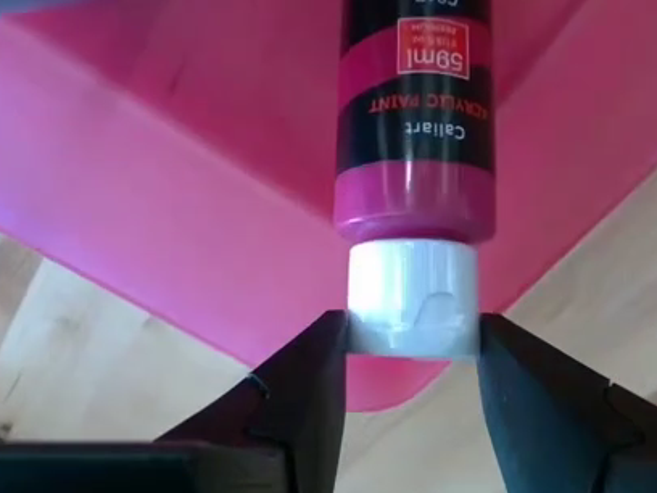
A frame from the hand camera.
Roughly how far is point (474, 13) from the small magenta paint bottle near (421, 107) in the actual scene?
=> 2.4 cm.
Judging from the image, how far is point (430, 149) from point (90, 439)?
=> 23.2 cm.
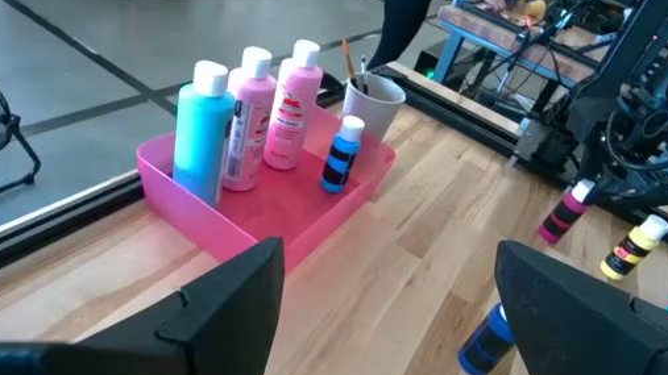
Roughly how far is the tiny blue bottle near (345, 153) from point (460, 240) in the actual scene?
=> 18.9 cm.
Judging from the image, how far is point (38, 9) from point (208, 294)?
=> 328.0 cm.
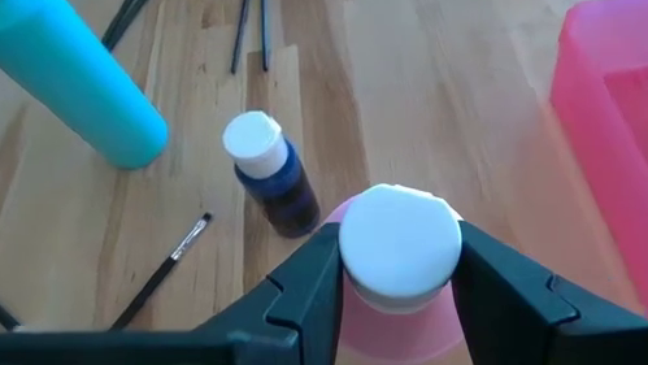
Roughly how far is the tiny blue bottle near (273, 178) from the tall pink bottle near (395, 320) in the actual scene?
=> 12.5 cm.
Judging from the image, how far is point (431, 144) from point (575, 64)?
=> 10.5 cm.
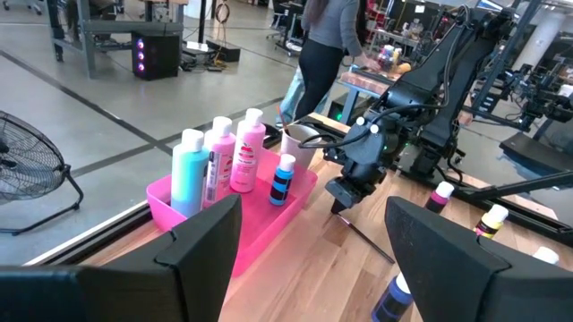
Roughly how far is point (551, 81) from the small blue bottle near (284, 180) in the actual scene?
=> 173.4 cm.
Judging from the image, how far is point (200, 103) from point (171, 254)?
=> 321.7 cm.
